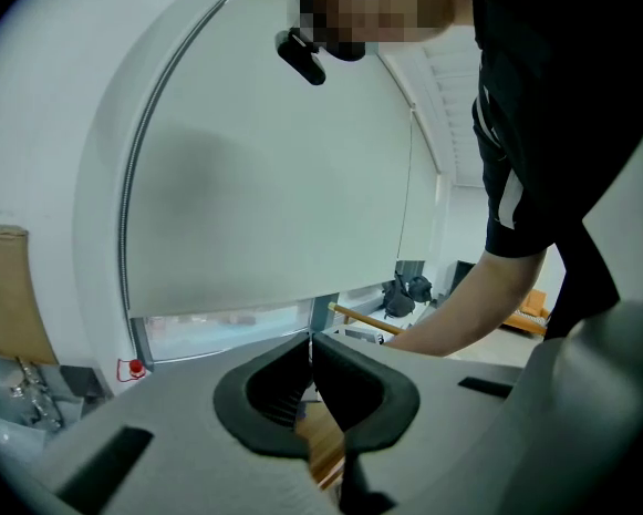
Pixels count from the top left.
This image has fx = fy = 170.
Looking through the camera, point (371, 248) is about 107.0 centimeters away.
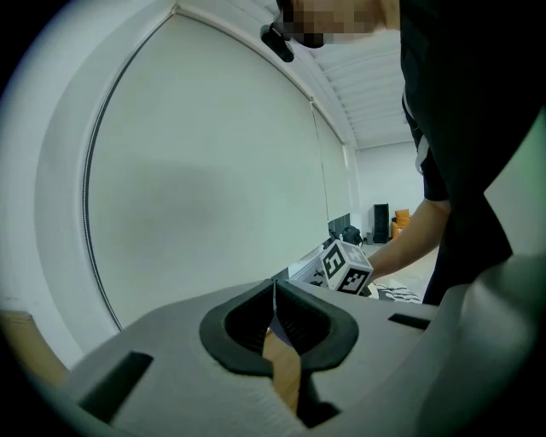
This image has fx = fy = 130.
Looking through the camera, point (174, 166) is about 29.5 centimeters away.
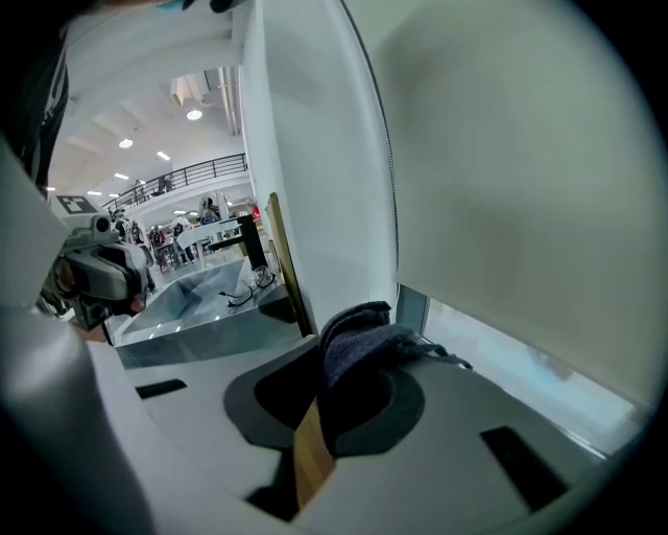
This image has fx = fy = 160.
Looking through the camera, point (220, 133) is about 469.2 centimeters away.
